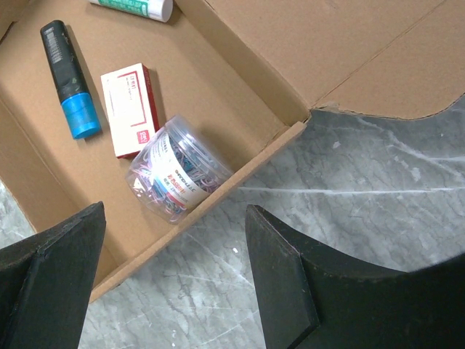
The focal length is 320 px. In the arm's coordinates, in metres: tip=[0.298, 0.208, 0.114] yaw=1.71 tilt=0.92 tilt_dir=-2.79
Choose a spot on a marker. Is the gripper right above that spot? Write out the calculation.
Marker: at (69, 80)
Going straight down, the gripper lands at: (197, 205)
Offset right in the picture ≈ -0.120 m
Offset up in the picture ≈ 0.100 m
Picture right, in the arm's axes = (cos(yaw), sin(yaw)) = (cos(1.71), sin(1.71)) = (-0.139, 0.990)
Picture up, in the arm's axes = (-sin(yaw), cos(yaw)) = (-0.990, -0.139)
Move = offset right * picture right + offset up * picture up = -0.120 * (-0.139, 0.990) + 0.100 * (-0.990, -0.139) = (-0.082, -0.133) m
Goal = tip + move = (0.298, 0.208) + (-0.082, -0.133) = (0.216, 0.075) m
Distance to move = sqrt((-0.082)^2 + (-0.133)^2) = 0.156 m
Lined up (within 0.02 m)? 0.156 >= 0.02, so no
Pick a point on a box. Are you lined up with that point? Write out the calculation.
Box: at (126, 83)
Going straight down, the gripper lands at: (197, 205)
Offset right in the picture ≈ -0.068 m
Offset up in the picture ≈ 0.092 m
Picture right, in the arm's axes = (cos(yaw), sin(yaw)) = (cos(1.71), sin(1.71)) = (-0.139, 0.990)
Picture up, in the arm's axes = (-sin(yaw), cos(yaw)) = (-0.990, -0.139)
Move = offset right * picture right + offset up * picture up = -0.068 * (-0.139, 0.990) + 0.092 * (-0.990, -0.139) = (-0.082, -0.080) m
Goal = tip + move = (0.298, 0.208) + (-0.082, -0.080) = (0.216, 0.128) m
Distance to move = sqrt((-0.082)^2 + (-0.080)^2) = 0.115 m
Lined up (within 0.02 m)? 0.115 >= 0.02, so no
